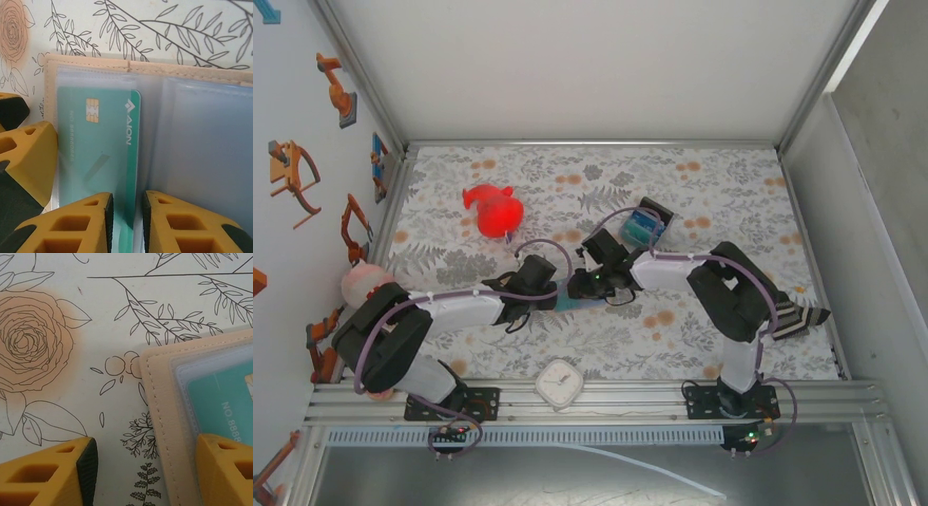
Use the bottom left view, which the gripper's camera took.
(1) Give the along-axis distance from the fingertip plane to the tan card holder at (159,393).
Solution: 16 millimetres
